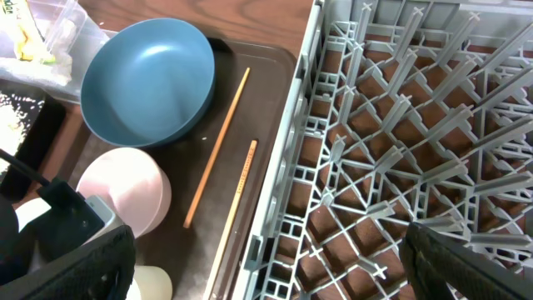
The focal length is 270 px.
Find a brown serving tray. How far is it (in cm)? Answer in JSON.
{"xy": [176, 248], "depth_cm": 34.1}
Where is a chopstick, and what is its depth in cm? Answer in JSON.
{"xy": [193, 207], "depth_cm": 35.0}
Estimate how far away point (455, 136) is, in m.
0.324
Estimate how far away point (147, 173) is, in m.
0.361
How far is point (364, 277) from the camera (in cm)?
29.5
